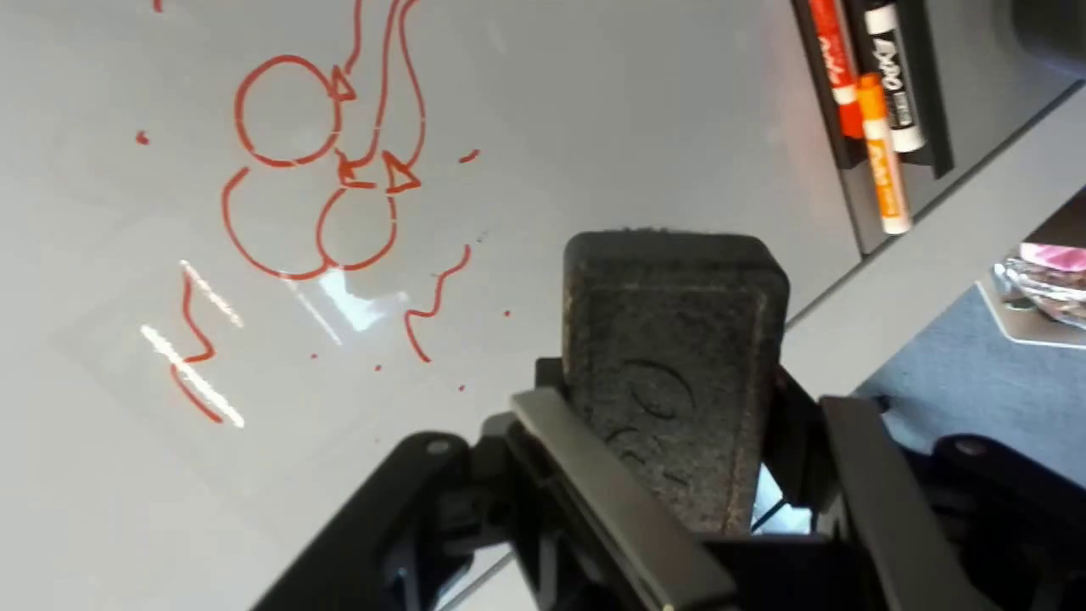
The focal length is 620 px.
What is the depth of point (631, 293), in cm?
13.3
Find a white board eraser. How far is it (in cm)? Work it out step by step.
Pixel: (680, 331)
Endpoints: (563, 351), (773, 394)
Apparent size = √((773 − 563)² + (394 − 351)²) = 214 px
Actual size ≈ 4.9 cm
Distance from the camera = focal length × actual size / apparent size = 620 × 4.9 / 214 = 14.2 cm
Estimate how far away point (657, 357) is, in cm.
13.9
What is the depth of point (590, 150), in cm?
38.0
